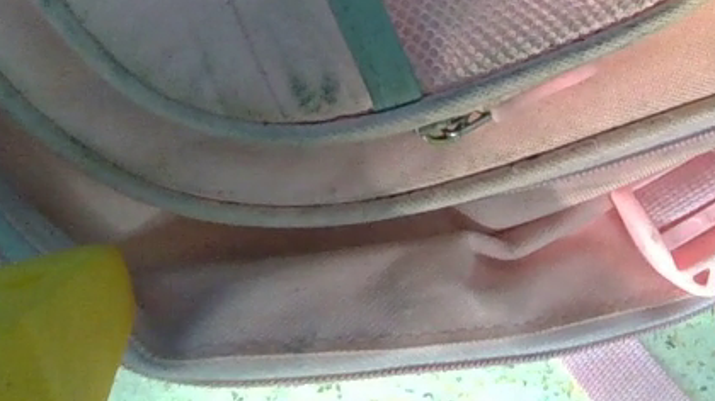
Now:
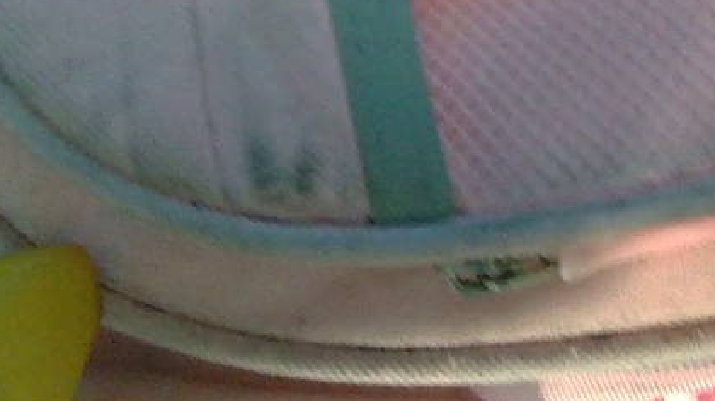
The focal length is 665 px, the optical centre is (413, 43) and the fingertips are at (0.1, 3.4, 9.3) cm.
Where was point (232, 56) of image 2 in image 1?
[266, 29]
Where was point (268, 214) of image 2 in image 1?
[311, 120]
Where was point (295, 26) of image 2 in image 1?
[302, 2]
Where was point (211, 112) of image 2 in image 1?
[262, 66]
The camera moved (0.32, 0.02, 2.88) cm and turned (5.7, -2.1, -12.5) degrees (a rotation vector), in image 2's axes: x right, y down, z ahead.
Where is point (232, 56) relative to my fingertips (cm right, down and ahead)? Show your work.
Match in image 1: (266, 29)
Lens distortion: small
Without the rotation = (266, 29) rotated by (-5.7, 2.1, 12.5) degrees = (290, 66)
Shift in x = 290 − 232 = 58 px
Pixels from centre = 290 − 413 = -123 px
Depth = (focal length × move right − pixels from centre × move ahead) / shift = (665 × 0.32 − (-123) × 2.88) / 58 = (212.8 − (-354.24)) / 58 = 567.04 / 58 = 9.8 cm
Right of the camera = (x − centre x) × depth / focal length = (232 − 413) × 9.8 / 665 = -2.7 cm
Down from the camera = (y − centre y) × depth / focal length = (56 − 43) × 9.8 / 665 = 0.2 cm
Offset = (right, down, depth) − fingertips = (-2.7, 0.2, 9.8) − (0.1, 3.4, 9.3) = (-2.8, -3.2, 0.5) cm
Would closing now pinch that exact spot? no
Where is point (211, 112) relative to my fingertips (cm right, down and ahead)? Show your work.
Match in image 1: (262, 66)
Lens distortion: small
Without the rotation = (262, 66) rotated by (-5.7, 2.1, 12.5) degrees = (278, 101)
Shift in x = 278 − 211 = 67 px
Pixels from centre = 278 − 413 = -135 px
Depth = (focal length × move right − pixels from centre × move ahead) / shift = (665 × 0.32 − (-135) × 2.88) / 67 = (212.8 − (-388.8)) / 67 = 601.6 / 67 = 9.0 cm
Right of the camera = (x − centre x) × depth / focal length = (211 − 413) × 9.0 / 665 = -2.7 cm
Down from the camera = (y − centre y) × depth / focal length = (112 − 43) × 9.0 / 665 = 0.9 cm
Offset = (right, down, depth) − fingertips = (-2.7, 0.9, 9.0) − (0.1, 3.4, 9.3) = (-2.8, -2.5, -0.3) cm
Would closing now pinch that exact spot? no
